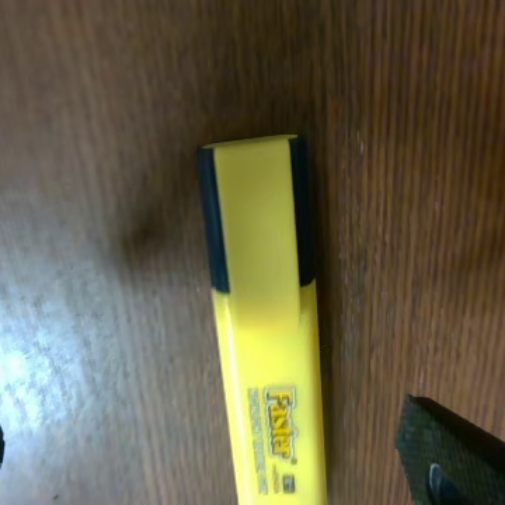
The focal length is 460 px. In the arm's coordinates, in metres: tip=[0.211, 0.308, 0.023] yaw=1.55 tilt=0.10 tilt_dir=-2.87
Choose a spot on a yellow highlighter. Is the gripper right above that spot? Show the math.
Yellow highlighter: at (267, 337)
Where the gripper would land: (207, 334)
Error right in the picture ~ 0.015 m
Error up in the picture ~ 0.008 m
Picture right, in the arm's axes = (cos(yaw), sin(yaw)) = (cos(1.55), sin(1.55)) = (0.021, 1.000)
Picture up, in the arm's axes = (-sin(yaw), cos(yaw)) = (-1.000, 0.021)
Move = error right * picture right + error up * picture up = 0.015 * (0.021, 1.000) + 0.008 * (-1.000, 0.021) = (-0.008, 0.015) m
New position = tip + move = (0.211, 0.308) + (-0.008, 0.015) = (0.203, 0.323) m
Distance to move = sqrt((-0.008)**2 + 0.015**2) = 0.017 m
Lined up (within 0.02 m)? 0.017 < 0.02, so yes
